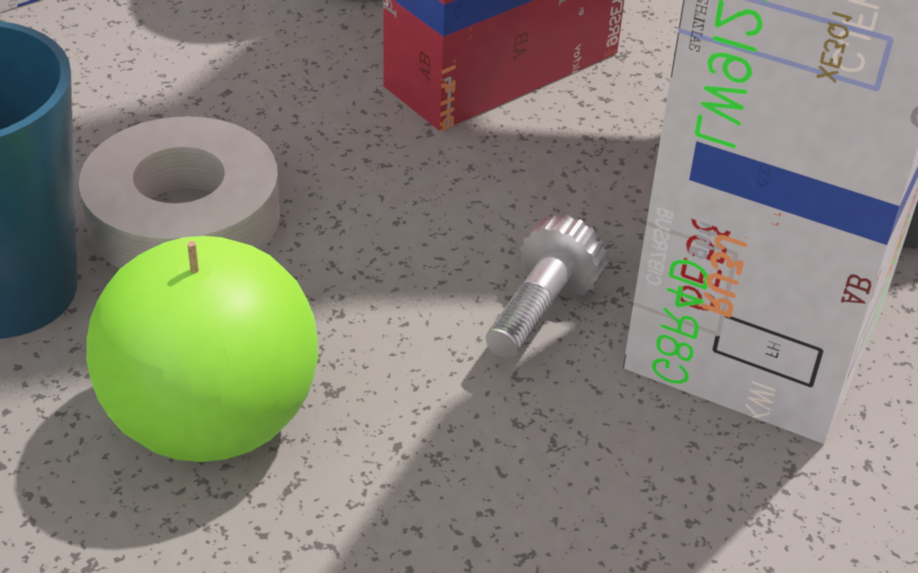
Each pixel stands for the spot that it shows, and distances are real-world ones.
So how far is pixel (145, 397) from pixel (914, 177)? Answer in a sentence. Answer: A straight line from pixel (145, 397) to pixel (914, 177) would be 22.2 cm long.
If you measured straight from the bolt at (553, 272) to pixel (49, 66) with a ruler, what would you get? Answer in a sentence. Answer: Measured in 3D, the distance from the bolt at (553, 272) to pixel (49, 66) is 17.3 cm.
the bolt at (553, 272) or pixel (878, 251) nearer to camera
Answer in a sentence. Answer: Between the bolt at (553, 272) and pixel (878, 251), the one that comes first in depth is pixel (878, 251).
